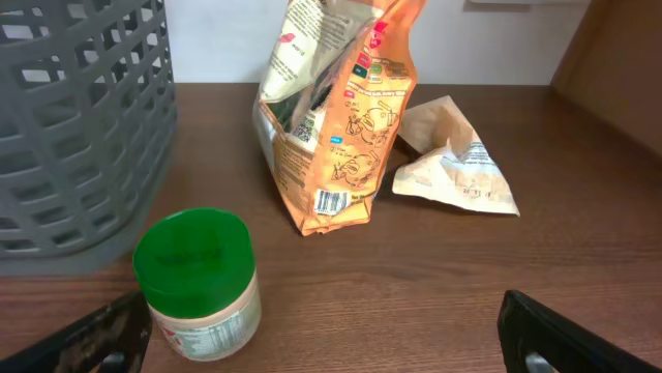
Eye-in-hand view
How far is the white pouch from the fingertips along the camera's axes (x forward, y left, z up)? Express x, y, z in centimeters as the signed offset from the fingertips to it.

23.6, -12.6, 4.9

